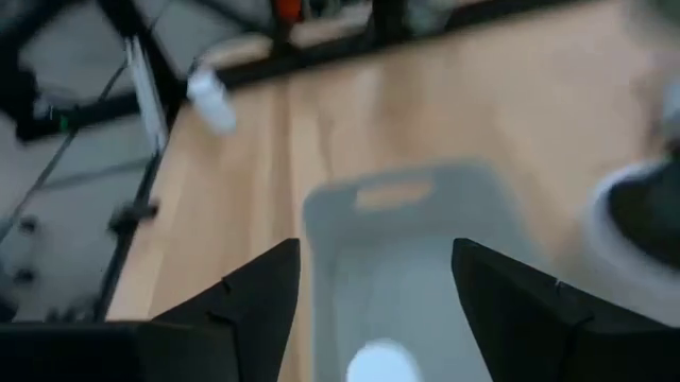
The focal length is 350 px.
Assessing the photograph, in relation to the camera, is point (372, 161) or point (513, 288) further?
point (372, 161)

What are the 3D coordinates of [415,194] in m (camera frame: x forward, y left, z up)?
(0.273, -0.059, -0.002)

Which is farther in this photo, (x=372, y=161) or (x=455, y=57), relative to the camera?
(x=455, y=57)

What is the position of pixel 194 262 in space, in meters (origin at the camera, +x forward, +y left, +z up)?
(0.334, 0.144, -0.068)

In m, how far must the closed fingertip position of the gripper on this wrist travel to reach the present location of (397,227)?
0.185

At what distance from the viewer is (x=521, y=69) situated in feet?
1.407

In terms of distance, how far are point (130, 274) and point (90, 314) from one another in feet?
0.151

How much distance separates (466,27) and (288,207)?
397 millimetres

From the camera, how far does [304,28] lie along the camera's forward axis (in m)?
0.613

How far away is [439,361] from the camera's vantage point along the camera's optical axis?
231 mm

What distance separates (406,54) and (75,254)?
1.637 ft

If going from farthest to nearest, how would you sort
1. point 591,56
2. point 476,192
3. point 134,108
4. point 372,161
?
1. point 134,108
2. point 591,56
3. point 372,161
4. point 476,192

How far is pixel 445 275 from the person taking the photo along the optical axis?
272 millimetres

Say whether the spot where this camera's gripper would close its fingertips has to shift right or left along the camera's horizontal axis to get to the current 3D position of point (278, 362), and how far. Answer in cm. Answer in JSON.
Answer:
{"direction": "left", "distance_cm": 2.6}

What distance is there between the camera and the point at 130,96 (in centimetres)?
57.2

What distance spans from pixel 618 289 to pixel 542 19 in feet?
1.499

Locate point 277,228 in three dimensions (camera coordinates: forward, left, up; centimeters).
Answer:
(34.1, 6.3, -3.6)

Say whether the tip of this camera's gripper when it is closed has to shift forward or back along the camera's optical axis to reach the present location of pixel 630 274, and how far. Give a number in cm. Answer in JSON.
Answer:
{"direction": "forward", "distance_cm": 6.7}

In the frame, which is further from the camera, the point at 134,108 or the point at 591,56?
the point at 134,108

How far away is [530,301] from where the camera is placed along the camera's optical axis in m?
0.068

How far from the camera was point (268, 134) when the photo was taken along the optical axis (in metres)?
0.450

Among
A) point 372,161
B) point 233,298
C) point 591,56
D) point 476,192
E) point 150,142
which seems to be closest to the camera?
point 233,298

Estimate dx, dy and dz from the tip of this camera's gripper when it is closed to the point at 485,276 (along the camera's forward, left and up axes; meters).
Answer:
(-0.024, -0.025, -0.002)

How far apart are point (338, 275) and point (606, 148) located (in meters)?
0.280

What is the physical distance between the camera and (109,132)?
55.1cm

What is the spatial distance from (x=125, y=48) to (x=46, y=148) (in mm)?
251

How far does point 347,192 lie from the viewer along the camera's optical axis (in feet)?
0.837
